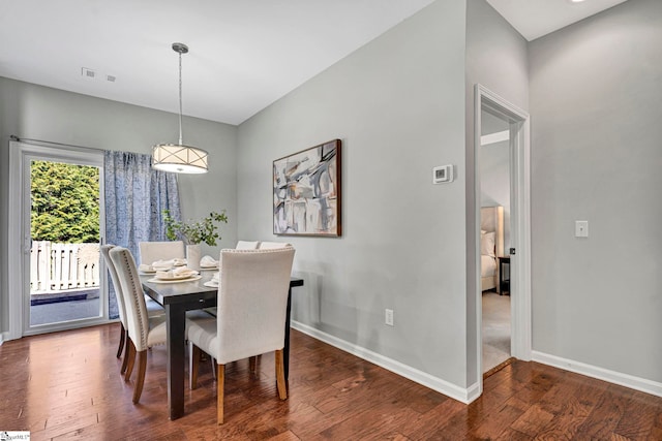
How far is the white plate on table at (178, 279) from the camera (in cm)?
235.1
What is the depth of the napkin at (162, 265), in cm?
278.3
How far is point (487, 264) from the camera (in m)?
5.25
